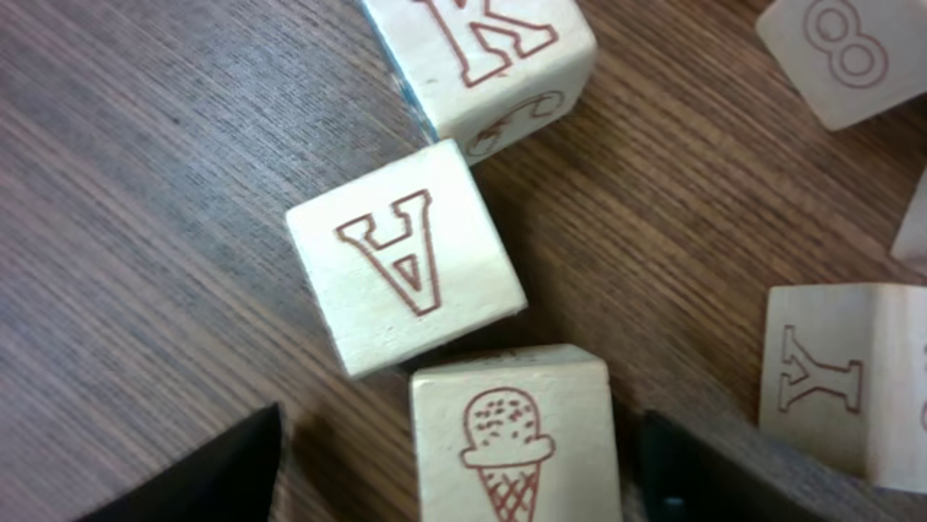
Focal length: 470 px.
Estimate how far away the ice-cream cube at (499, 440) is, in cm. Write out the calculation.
Real span ≈ 3.0 cm
Opposite edges: (416, 447), (614, 431)
Span in the image = sqrt((614 - 416)^2 + (447 - 431)^2) = 199 px
Distance from the camera = focal length * real span / span in the image = 470 * 3.0 / 199 = 7.1 cm
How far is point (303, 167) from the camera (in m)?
0.107
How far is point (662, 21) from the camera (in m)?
0.107
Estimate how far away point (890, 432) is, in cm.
7.0
